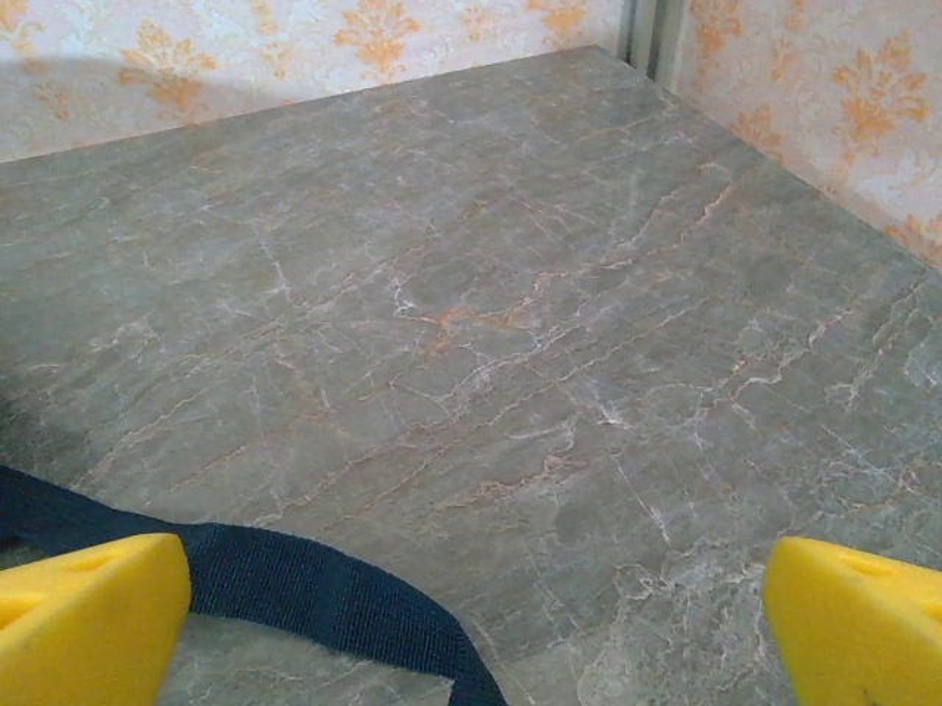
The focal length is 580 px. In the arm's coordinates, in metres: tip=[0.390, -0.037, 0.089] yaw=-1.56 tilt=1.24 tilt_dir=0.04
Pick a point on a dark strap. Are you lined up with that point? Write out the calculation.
Dark strap: at (275, 580)
Going straight down, the gripper lands at: (504, 691)
Offset right in the image ≈ -0.062 m
Offset up in the image ≈ 0.026 m
Image right, in the arm's axes = (cos(yaw), sin(yaw)) = (cos(-1.56), sin(-1.56)) = (0.011, -1.000)
Image up, in the arm's axes = (-sin(yaw), cos(yaw)) = (1.000, 0.011)
Move = offset right × image right + offset up × image up = -0.062 × (0.011, -1.000) + 0.026 × (1.000, 0.011) = (0.025, 0.062) m
Target = tip + move = (0.390, -0.037) + (0.025, 0.062) = (0.415, 0.025) m
Distance to move = √(0.025² + 0.062²) = 0.067 m
Lined up (within 0.02 m)? 0.067 ≥ 0.02, so no
